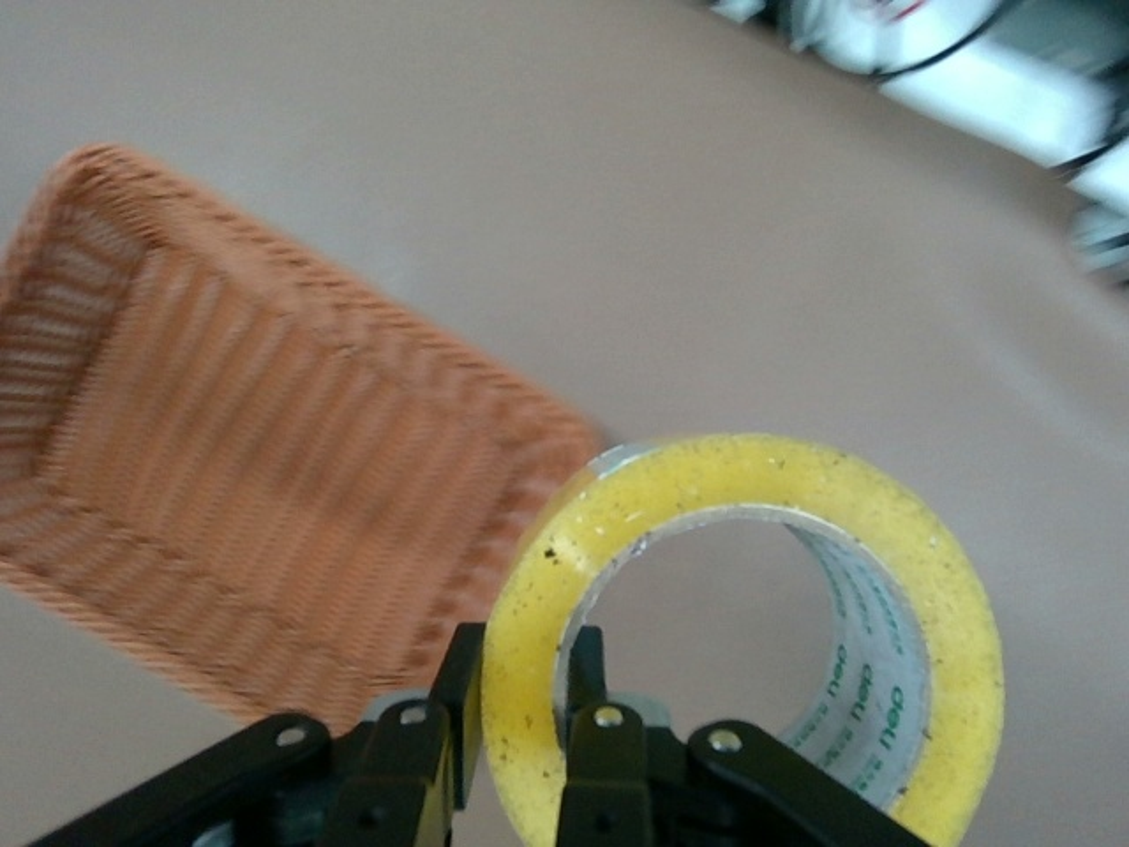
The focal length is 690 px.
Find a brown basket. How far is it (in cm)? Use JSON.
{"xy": [269, 480], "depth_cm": 43.2}
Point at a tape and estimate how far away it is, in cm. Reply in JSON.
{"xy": [904, 722], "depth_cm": 15.2}
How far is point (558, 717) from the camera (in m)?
0.145
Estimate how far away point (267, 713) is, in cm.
38.6
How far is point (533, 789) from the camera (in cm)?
14.4
